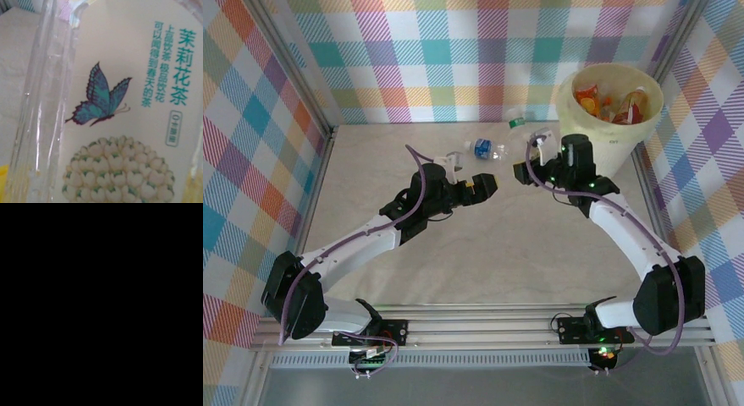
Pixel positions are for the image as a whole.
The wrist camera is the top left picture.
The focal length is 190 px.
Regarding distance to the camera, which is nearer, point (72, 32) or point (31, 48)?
point (72, 32)

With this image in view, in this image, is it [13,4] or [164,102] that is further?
[13,4]

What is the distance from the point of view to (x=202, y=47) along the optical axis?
0.067 m

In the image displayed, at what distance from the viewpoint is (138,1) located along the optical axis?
65 millimetres

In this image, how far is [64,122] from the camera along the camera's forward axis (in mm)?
61

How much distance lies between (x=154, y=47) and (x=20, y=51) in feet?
1.818

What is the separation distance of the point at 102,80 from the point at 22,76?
469 millimetres

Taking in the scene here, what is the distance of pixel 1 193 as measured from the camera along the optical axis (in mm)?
60

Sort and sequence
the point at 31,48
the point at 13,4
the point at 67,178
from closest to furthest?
1. the point at 67,178
2. the point at 31,48
3. the point at 13,4

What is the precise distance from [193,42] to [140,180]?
0.154ft

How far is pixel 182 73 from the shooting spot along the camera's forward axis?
6.5 cm

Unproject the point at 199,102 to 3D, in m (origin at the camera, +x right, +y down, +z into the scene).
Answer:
(0.031, 0.000, 0.066)

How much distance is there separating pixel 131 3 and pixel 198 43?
0.084 feet

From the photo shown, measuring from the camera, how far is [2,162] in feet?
1.143

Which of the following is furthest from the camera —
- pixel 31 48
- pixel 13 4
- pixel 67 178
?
pixel 13 4

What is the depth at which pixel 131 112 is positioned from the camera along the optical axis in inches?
2.42

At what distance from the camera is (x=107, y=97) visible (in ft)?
0.200

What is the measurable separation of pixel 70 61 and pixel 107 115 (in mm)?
22

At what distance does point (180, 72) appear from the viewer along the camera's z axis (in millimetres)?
65

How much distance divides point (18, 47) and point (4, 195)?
0.571 meters

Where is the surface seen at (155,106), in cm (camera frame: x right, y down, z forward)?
(1.7, 0.2, 6.2)

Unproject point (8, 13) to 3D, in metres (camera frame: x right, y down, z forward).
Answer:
(-0.345, -0.325, 0.675)
